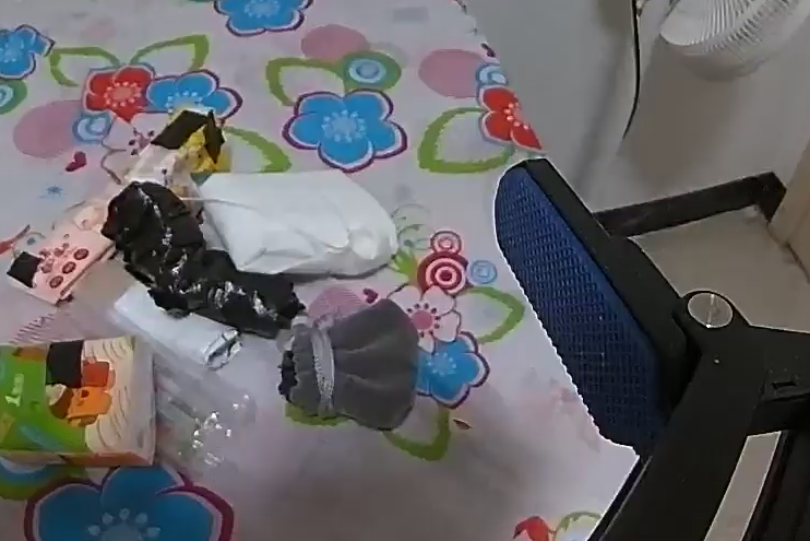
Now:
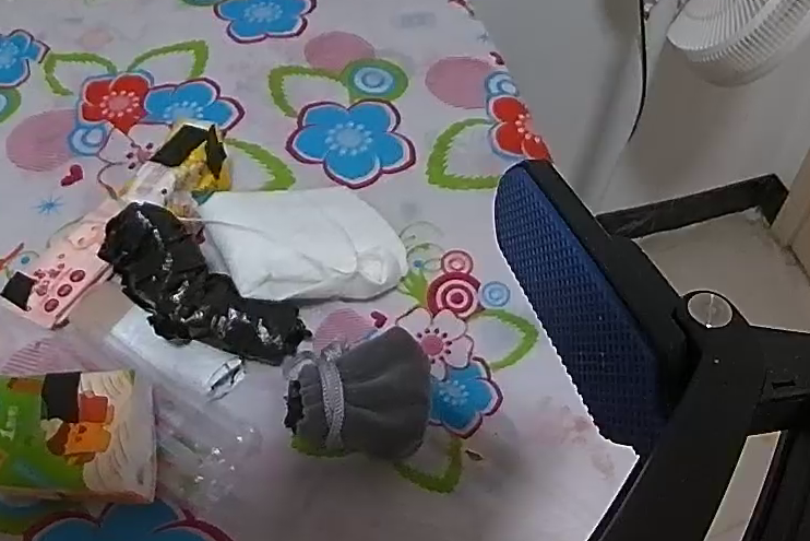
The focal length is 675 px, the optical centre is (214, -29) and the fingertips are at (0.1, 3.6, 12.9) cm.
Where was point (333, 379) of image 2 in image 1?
[324, 347]
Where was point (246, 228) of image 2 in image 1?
[242, 206]
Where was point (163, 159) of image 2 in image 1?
[163, 141]
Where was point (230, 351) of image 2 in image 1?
[227, 323]
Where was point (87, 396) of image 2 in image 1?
[90, 362]
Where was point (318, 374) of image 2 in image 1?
[310, 343]
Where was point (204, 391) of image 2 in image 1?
[202, 361]
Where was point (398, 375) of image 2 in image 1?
[387, 344]
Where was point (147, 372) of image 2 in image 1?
[147, 341]
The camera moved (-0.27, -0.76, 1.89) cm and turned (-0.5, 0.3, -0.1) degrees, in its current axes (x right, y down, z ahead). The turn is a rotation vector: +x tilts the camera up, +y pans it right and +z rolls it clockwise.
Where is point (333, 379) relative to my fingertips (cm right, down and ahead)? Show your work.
Same point in image 1: (324, 347)
Lens distortion: too large to triangulate
Depth by eye ≈ 22.6 cm
Right of the camera ≈ 4.7 cm
Down from the camera ≈ 16.0 cm
Offset = (right, down, depth) − fingertips = (4.7, 16.0, 22.6) − (0.1, 3.6, 12.9) = (4.6, 12.4, 9.7) cm
Between the fingers? no
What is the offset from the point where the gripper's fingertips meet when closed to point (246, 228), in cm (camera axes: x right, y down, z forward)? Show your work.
Same point in image 1: (242, 206)
Lens distortion: too large to triangulate
Depth by eye ≈ 29.9 cm
Right of the camera ≈ 1.5 cm
Down from the camera ≈ 12.0 cm
Offset = (right, down, depth) − fingertips = (1.5, 12.0, 29.9) − (0.1, 3.6, 12.9) = (1.4, 8.4, 17.0) cm
Between the fingers? no
